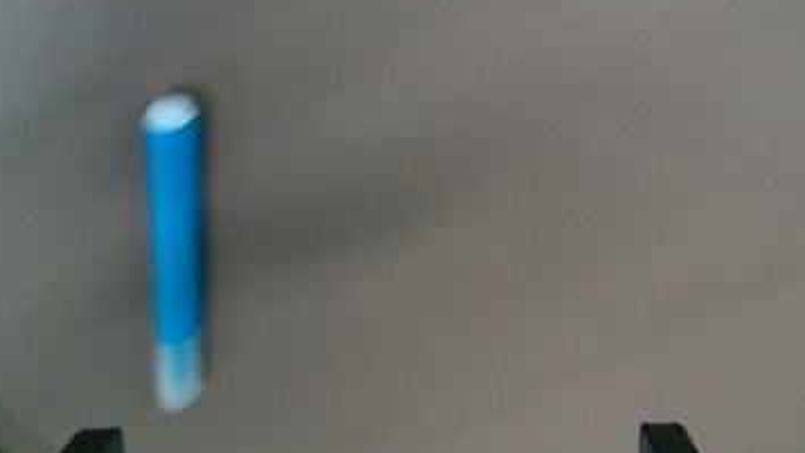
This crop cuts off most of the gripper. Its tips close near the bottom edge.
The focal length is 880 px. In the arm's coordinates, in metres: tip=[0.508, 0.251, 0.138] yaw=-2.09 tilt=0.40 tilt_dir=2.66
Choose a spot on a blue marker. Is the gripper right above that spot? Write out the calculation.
Blue marker: at (174, 249)
Spot straight below the gripper: (394, 92)
Offset right in the picture ≈ -0.078 m
Offset up in the picture ≈ -0.054 m
Picture right, in the arm's axes = (cos(yaw), sin(yaw)) = (cos(-2.09), sin(-2.09)) = (-0.496, -0.868)
Picture up, in the arm's axes = (-sin(yaw), cos(yaw)) = (0.868, -0.496)
Move = offset right × picture right + offset up × picture up = -0.078 × (-0.496, -0.868) + (-0.054) × (0.868, -0.496) = (-0.008, 0.094) m
New position = tip + move = (0.508, 0.251) + (-0.008, 0.094) = (0.500, 0.345) m
Length of the move = √((-0.008)² + 0.094²) = 0.094 m
Lined up (within 0.02 m)? 0.094 ≥ 0.02, so no
